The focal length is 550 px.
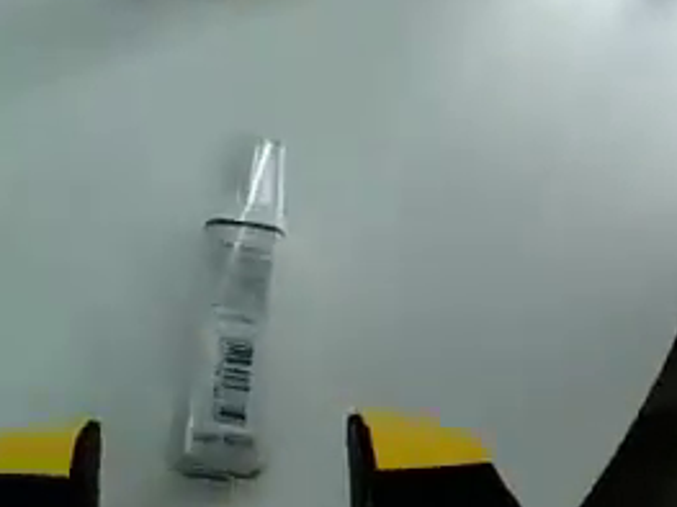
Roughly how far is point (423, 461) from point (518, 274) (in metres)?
0.16

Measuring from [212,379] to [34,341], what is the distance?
0.223 feet

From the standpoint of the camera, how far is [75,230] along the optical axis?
7.43 inches

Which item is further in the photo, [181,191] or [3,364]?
[181,191]

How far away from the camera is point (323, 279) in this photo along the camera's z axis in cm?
20.8

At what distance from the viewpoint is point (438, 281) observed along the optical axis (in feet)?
0.72

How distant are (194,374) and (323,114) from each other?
145 millimetres

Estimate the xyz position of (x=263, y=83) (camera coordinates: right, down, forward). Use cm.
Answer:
(-3.5, -8.1, 25.1)

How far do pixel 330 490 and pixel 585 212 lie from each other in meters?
0.19

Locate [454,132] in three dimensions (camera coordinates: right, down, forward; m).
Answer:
(0.060, -0.059, 0.267)

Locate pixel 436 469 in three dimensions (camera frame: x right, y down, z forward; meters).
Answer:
(0.019, 0.039, 0.092)

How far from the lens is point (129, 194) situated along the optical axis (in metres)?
0.20

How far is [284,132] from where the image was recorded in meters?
0.24

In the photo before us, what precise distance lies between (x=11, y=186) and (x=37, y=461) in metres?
0.15

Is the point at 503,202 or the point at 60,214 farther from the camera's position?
the point at 503,202

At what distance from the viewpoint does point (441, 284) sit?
0.723 feet

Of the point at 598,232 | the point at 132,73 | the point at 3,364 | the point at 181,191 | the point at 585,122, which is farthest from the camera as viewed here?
the point at 585,122

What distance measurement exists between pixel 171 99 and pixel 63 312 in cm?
11.2

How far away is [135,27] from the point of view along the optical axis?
250mm

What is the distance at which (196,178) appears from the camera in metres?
0.21

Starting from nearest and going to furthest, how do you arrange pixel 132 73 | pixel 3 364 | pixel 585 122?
pixel 3 364
pixel 132 73
pixel 585 122

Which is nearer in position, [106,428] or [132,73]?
[106,428]

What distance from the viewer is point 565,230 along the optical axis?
25.4 centimetres
